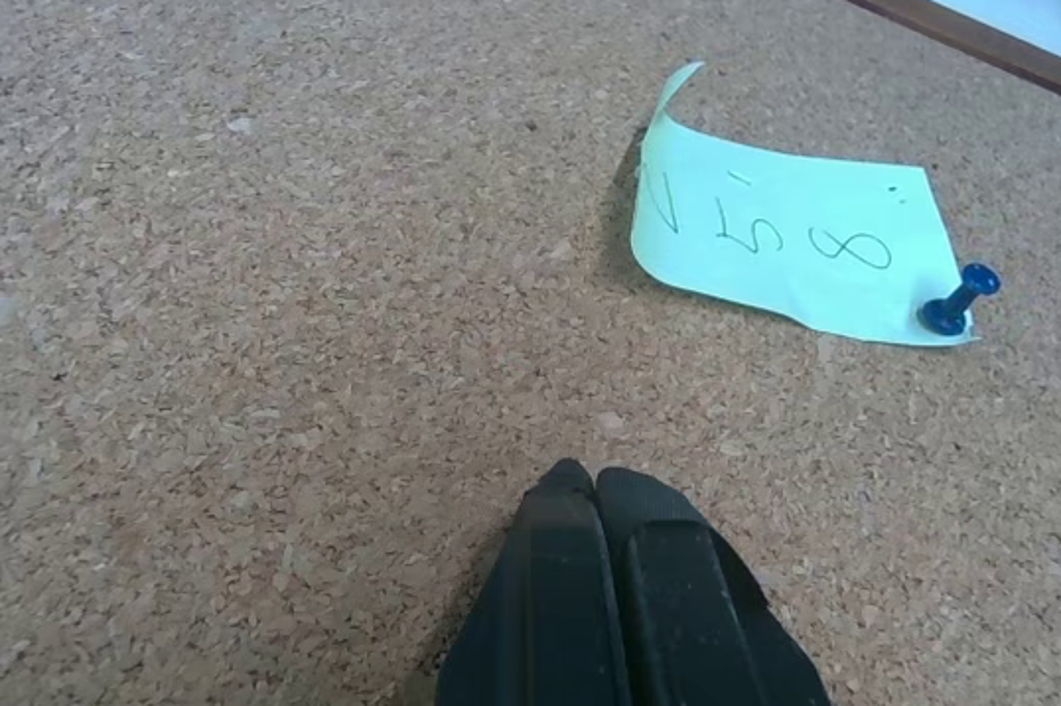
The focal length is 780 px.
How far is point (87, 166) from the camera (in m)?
0.125
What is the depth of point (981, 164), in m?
0.185
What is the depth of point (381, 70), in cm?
15.6
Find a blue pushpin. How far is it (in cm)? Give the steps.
Position in the image: (939, 316)
Edges: (932, 329), (990, 271)
Size in pixels = sqrt((990 - 932)^2 + (329 - 271)^2) = 82 px
Real size ≈ 1.4 cm
Distance = focal length * real size / size in pixels = 780 * 1.4 / 82 = 13.3 cm
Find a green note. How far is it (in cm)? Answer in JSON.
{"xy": [831, 245], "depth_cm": 15.4}
